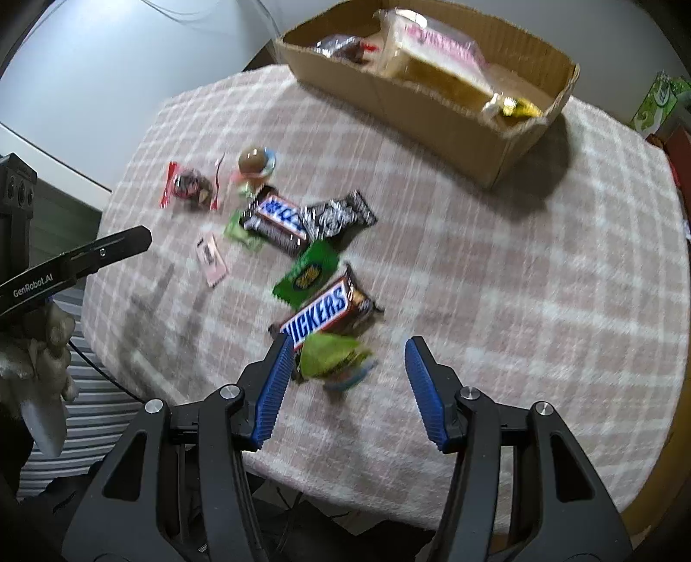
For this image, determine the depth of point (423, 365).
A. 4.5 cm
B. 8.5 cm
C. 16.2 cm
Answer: B. 8.5 cm
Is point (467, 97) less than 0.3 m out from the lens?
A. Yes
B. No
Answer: A. Yes
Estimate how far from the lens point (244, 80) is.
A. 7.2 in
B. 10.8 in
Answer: B. 10.8 in
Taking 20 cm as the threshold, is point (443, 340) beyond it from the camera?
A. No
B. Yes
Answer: A. No
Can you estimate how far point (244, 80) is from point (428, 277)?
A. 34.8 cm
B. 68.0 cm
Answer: A. 34.8 cm
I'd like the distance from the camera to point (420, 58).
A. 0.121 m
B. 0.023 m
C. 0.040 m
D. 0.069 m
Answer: A. 0.121 m
